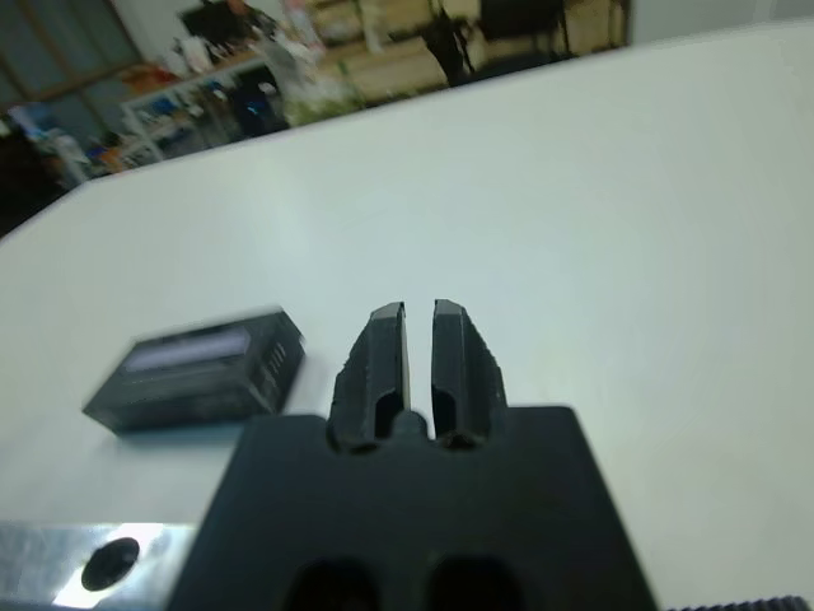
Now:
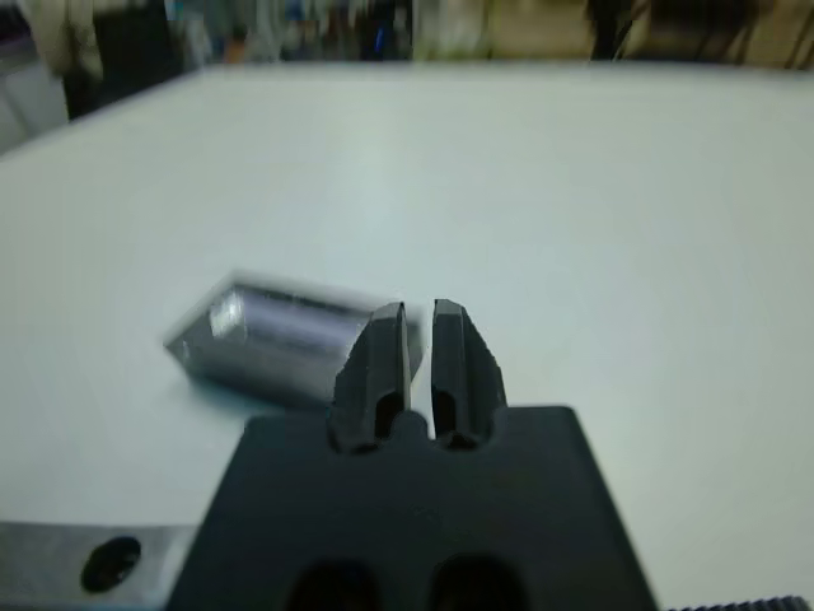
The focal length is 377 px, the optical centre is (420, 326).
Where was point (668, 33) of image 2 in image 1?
[502, 43]
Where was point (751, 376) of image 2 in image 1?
[539, 292]
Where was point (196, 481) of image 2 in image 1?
[138, 506]
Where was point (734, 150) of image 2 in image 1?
[528, 135]
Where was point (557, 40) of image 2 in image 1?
[412, 73]
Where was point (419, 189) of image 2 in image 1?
[291, 231]
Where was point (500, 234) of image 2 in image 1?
[359, 248]
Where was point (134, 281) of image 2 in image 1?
[51, 380]
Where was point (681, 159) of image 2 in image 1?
[489, 153]
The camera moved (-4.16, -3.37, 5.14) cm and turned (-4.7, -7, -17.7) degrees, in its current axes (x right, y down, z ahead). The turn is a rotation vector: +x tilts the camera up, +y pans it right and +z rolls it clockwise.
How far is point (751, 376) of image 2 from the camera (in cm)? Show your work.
In image 1: (539, 292)
Lens distortion: small
Corrected for the turn = (539, 292) rotated by (4.7, 7, 17.7) degrees = (602, 306)
Parallax in x = 602 - 751 = -149 px
Pixels from centre = 602 - 420 = 182 px
Depth = (focal length × move right - pixels from centre × move ahead) / parallax = (377 × (-4.16) - 182 × 5.14) / (-149) = (-1568.32 - 935.48) / (-149) = -2503.8 / (-149) = 16.8 cm
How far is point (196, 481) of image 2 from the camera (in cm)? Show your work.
In image 1: (138, 506)
Lens distortion: small
Corrected for the turn = (138, 506) rotated by (4.7, 7, 17.7) degrees = (178, 380)
Parallax in y = 380 - 481 = -101 px
Pixels from centre = 380 - 326 = 54 px
Depth = (focal length × move down - pixels from centre × move ahead) / parallax = (377 × (-3.37) - 54 × 5.14) / (-101) = (-1270.49 - 277.56) / (-101) = -1548.05 / (-101) = 15.3 cm
